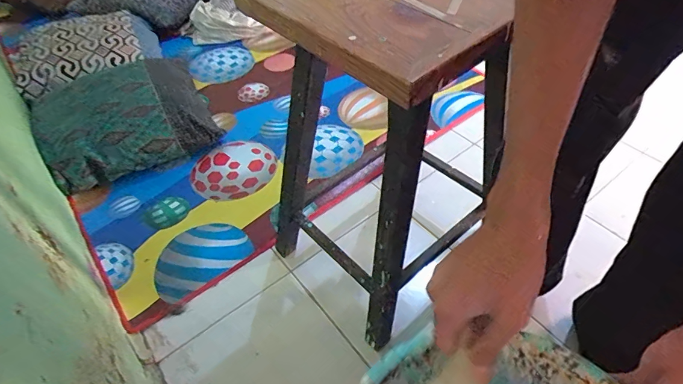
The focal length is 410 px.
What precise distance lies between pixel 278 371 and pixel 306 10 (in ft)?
1.960

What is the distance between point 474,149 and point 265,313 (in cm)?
66.3

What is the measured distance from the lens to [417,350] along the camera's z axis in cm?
42.6

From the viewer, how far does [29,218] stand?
0.623 m

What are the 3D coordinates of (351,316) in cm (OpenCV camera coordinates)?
(1.9, 24.2, 79.0)

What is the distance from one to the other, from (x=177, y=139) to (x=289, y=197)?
465 mm

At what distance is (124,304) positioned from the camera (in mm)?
807

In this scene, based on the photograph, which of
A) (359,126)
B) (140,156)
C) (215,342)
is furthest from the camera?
(359,126)

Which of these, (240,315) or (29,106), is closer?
(240,315)

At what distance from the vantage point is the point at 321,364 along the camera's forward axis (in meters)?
0.740

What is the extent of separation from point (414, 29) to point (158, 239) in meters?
0.730

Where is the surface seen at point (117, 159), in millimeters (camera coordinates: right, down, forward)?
(-557, -80, 1010)

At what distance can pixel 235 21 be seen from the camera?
1.471 metres

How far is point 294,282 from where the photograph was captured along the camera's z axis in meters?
0.841

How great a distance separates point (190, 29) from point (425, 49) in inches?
51.84

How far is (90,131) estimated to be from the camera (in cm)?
101.6

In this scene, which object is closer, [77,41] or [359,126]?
[359,126]

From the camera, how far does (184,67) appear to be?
52.43 inches

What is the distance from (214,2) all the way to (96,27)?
1.336ft

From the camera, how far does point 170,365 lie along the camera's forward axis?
74.4cm

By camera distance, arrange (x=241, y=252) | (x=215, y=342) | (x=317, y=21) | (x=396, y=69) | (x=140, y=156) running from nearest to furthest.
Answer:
(x=396, y=69)
(x=317, y=21)
(x=215, y=342)
(x=241, y=252)
(x=140, y=156)

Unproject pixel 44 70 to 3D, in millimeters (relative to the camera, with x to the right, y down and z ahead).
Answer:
(-922, -378, 1261)
